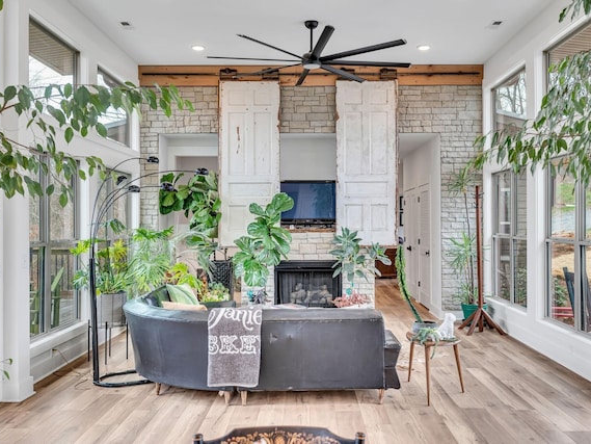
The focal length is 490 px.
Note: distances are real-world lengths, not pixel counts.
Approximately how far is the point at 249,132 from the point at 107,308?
2989 millimetres

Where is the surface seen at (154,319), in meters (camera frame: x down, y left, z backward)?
(0.71, 1.03, -3.62)

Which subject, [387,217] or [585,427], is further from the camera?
[387,217]

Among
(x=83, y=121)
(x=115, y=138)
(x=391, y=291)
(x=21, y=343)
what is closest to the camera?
(x=83, y=121)

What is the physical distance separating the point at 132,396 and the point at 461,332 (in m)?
3.92

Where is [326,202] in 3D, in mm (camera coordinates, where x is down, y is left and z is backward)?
(-267, -422, -6647)

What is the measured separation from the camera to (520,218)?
5.61 meters

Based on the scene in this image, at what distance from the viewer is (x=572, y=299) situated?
14.8 feet

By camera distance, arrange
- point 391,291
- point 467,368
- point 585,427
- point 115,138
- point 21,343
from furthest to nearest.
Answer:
point 391,291 → point 115,138 → point 467,368 → point 21,343 → point 585,427

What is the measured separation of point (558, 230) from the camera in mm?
4750

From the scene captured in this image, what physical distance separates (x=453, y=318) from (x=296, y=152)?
4.04m

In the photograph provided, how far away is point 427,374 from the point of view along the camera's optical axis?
3503 millimetres

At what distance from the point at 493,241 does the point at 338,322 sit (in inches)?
150

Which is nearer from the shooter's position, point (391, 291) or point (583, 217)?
point (583, 217)

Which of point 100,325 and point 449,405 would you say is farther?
point 100,325

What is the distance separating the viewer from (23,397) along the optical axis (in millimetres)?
3763

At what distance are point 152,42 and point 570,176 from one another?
187 inches

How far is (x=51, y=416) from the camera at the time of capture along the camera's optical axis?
11.3 feet

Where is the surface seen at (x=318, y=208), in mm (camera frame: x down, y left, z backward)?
(-182, -310, -6643)

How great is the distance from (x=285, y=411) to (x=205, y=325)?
0.82 m

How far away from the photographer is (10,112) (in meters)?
3.66

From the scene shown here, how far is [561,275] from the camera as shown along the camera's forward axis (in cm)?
472

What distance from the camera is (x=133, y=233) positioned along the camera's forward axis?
6334mm
